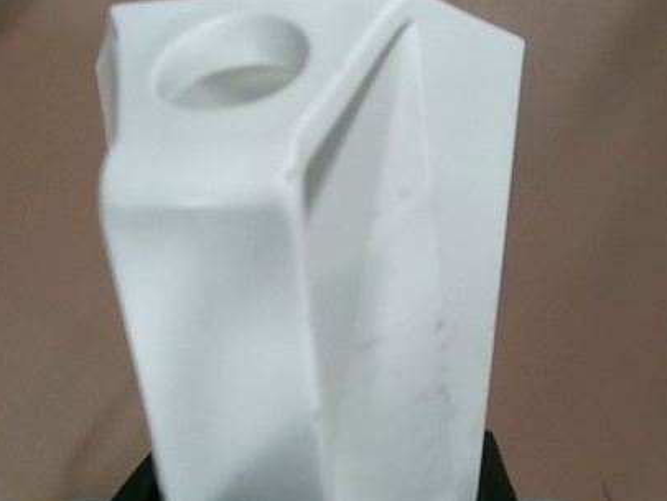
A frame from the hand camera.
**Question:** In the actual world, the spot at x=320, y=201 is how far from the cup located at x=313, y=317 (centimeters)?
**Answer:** Around 1.7 cm, point to point.

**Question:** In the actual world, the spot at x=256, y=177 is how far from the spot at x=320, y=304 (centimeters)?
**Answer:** Around 2.4 cm, point to point.

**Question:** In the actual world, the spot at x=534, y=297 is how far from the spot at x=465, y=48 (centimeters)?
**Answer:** Around 47.6 cm, point to point.

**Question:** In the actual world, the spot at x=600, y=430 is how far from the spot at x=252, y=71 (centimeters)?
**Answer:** Around 53.5 cm, point to point.

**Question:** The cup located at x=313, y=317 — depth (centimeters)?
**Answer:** Its depth is about 9.3 cm.

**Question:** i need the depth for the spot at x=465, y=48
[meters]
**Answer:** Close to 0.112 m.

